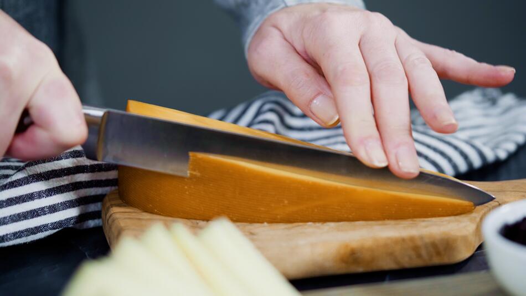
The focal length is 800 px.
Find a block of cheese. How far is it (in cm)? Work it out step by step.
Pixel: (265, 187)
Endpoints: (121, 170), (467, 212)
Apparent span = sqrt((467 - 121)^2 + (212 - 170)^2) = 349 px
Real span: about 17.3 cm
Distance = focal length * real span / apparent span = 800 * 17.3 / 349 = 39.7 cm
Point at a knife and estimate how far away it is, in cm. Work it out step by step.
Pixel: (186, 139)
Endpoints: (24, 119), (492, 195)
Apparent span = sqrt((492 - 24)^2 + (195 - 119)^2) = 474 px
Real span: about 23.3 cm
Distance = focal length * real span / apparent span = 800 * 23.3 / 474 = 39.3 cm
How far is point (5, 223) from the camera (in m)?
0.395
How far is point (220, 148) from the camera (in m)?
0.392
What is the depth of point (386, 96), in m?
0.415
